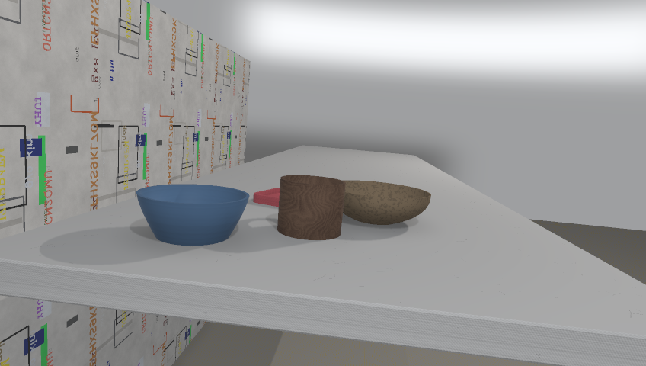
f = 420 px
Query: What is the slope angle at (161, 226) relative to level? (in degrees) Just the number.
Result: 65
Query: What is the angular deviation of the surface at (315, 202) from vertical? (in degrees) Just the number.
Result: 0
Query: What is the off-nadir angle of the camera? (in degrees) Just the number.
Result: 82
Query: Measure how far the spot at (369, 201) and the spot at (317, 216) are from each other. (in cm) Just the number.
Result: 8.2
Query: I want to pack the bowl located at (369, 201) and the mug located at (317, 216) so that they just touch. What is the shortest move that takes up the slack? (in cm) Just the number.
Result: 1.5
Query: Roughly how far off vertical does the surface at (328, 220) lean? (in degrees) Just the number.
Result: 0
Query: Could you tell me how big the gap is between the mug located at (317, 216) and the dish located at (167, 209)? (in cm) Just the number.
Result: 3.7
